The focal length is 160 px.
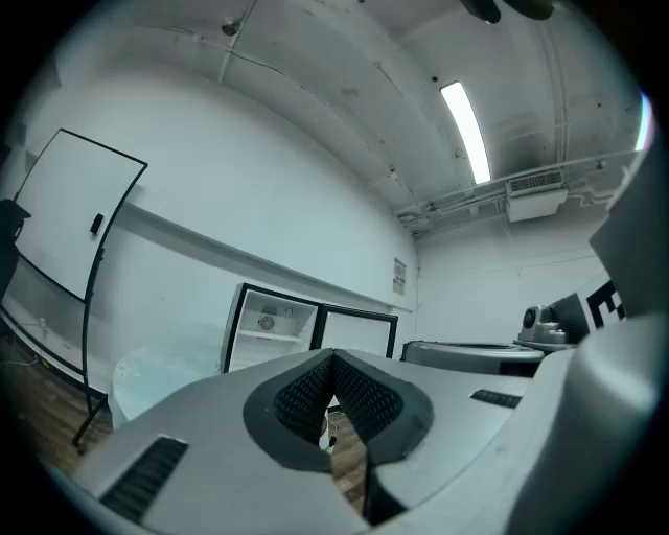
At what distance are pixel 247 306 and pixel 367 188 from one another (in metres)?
2.140

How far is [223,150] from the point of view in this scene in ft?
3.170

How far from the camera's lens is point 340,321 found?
0.794 meters

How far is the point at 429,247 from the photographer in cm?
281.2

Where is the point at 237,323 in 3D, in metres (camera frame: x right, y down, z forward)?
(-0.413, 0.238, 0.587)

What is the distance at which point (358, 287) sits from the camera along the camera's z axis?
1.765 m

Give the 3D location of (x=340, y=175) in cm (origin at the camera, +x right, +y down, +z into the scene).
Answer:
(6.0, -117.0, 183.0)

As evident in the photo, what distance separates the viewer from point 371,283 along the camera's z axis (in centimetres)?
193.1

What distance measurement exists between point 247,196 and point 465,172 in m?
2.652

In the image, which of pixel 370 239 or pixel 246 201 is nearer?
pixel 246 201

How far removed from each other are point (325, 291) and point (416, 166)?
2018mm

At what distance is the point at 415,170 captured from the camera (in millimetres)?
1856

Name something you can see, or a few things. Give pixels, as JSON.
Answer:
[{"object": "whiteboard", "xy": [74, 226]}]

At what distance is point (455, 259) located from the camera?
7.731ft

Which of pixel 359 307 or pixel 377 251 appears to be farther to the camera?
pixel 377 251

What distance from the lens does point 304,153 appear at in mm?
1509

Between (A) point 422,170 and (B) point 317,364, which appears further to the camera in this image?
(A) point 422,170

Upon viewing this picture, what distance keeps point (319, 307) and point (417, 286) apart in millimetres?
2506
